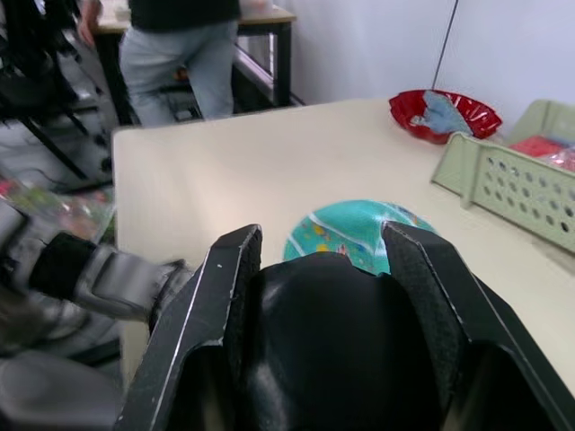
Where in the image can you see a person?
[181,54]

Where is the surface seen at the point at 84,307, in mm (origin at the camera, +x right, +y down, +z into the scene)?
(-194, 91, 328)

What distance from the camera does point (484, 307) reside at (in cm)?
6.1

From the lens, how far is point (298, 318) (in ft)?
0.232

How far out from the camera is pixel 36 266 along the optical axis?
307 millimetres

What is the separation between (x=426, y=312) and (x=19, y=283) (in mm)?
362

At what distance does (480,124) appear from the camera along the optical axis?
2.410 feet

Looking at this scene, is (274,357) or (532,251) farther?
(532,251)

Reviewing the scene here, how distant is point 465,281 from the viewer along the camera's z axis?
0.216 feet

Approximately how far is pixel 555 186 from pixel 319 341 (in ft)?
1.684

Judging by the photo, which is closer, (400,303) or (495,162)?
(400,303)

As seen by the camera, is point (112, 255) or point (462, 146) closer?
point (112, 255)

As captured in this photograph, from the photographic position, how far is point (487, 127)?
2.330 ft

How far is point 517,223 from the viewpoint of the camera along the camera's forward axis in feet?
1.653

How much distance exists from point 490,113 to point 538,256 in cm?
38.6

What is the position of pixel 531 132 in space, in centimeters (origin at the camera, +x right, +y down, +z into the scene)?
(45.3, -14.8, 64.3)

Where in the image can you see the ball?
(359, 229)

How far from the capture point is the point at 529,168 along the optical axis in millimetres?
464

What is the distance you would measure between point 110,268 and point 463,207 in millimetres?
505
